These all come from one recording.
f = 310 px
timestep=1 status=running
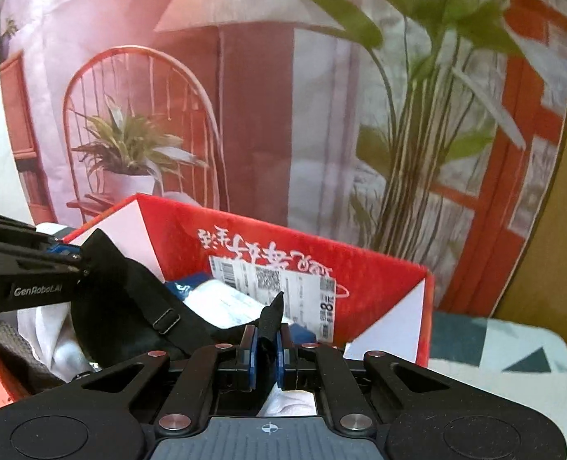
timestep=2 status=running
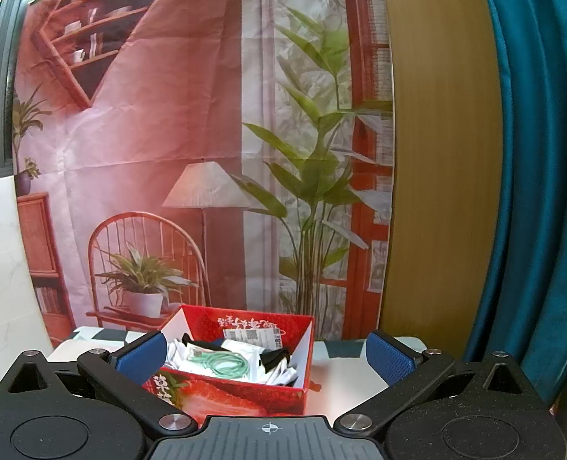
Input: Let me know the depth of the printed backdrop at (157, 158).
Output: It's 767 mm away.
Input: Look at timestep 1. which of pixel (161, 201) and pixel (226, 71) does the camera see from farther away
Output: pixel (226, 71)
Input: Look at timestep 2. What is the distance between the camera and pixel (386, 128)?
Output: 726 mm or so.
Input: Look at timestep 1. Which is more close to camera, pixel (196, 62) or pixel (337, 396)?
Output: Should be pixel (337, 396).
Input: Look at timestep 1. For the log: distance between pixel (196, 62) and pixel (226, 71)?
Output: Looks like 52 mm.
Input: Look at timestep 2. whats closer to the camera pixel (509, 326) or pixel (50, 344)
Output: Pixel (509, 326) is in front.
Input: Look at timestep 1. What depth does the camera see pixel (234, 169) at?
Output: 480 mm or so.
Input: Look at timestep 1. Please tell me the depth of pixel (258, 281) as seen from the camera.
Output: Estimated at 284 mm.
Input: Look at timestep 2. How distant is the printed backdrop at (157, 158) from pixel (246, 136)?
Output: My estimate is 246 mm.
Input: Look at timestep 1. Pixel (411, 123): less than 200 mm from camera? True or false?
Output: False
